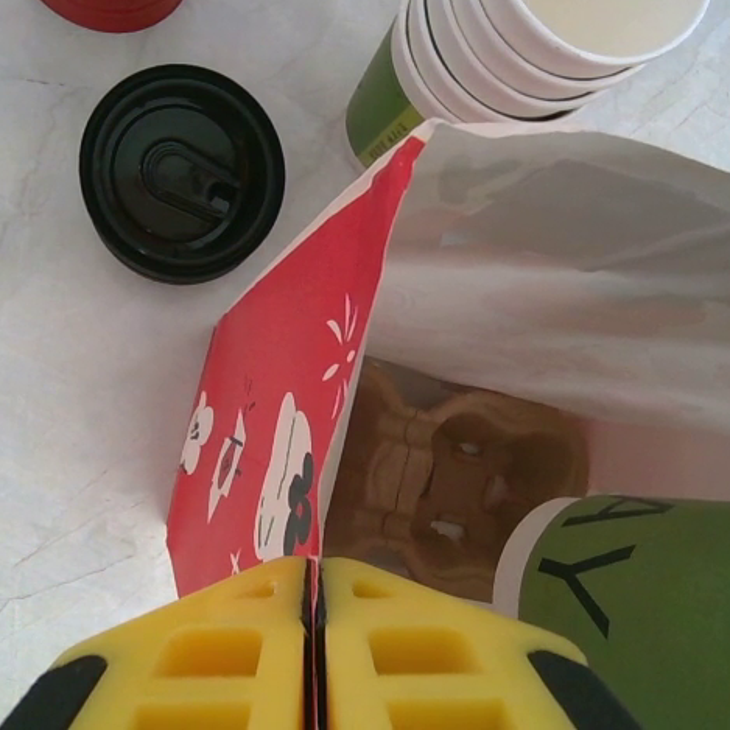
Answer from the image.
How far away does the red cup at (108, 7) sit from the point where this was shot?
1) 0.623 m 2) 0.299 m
2

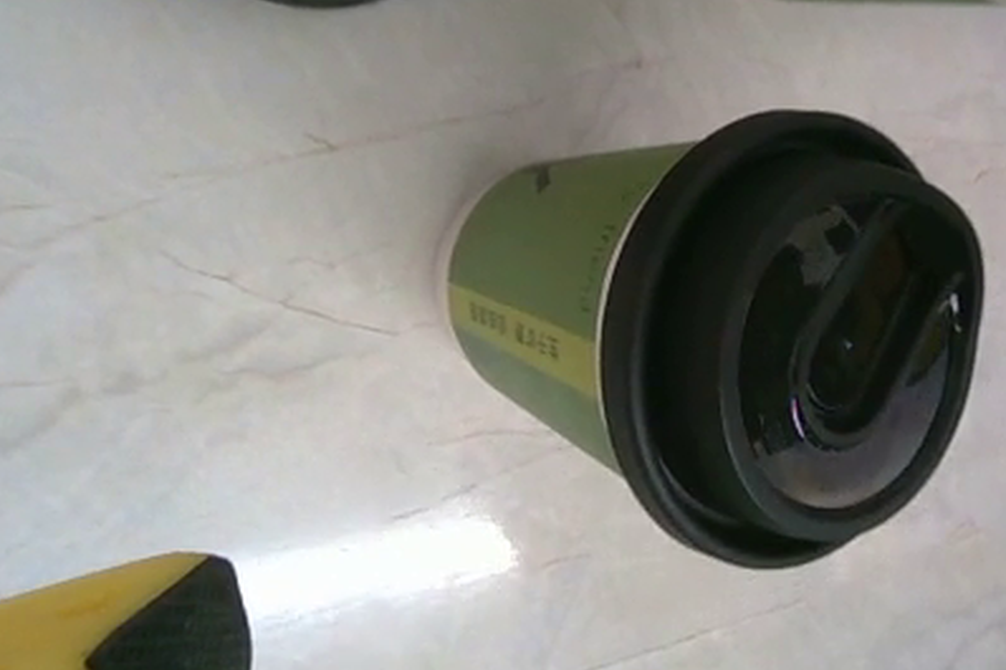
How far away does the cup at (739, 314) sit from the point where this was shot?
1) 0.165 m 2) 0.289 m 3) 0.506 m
1

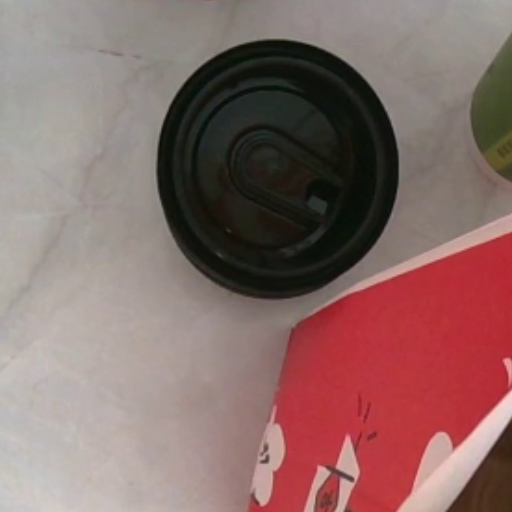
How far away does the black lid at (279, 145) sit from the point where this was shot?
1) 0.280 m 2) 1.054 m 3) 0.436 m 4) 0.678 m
1

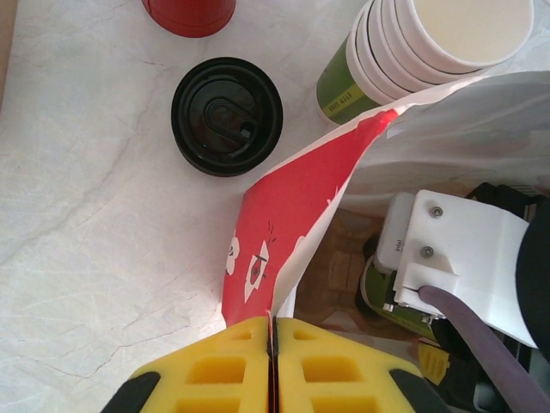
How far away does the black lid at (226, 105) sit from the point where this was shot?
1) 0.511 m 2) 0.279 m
2

